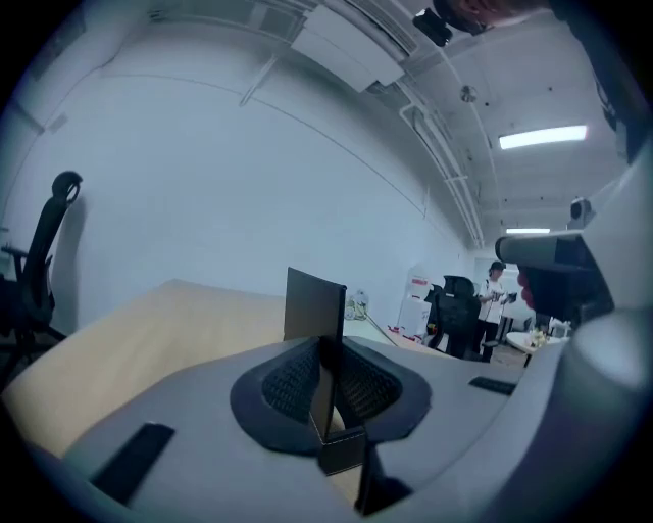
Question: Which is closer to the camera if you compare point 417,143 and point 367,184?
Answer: It looks like point 367,184 is nearer.

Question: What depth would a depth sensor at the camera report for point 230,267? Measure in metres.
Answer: Depth: 0.80 meters.

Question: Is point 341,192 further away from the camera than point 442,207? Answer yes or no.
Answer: No

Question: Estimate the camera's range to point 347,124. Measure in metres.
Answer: Roughly 1.20 meters.

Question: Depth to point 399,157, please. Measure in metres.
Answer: Looks like 1.63 meters.

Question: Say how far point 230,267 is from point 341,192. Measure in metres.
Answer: I get 0.98 meters.

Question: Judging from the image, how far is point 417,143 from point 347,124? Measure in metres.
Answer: It's about 1.55 meters.

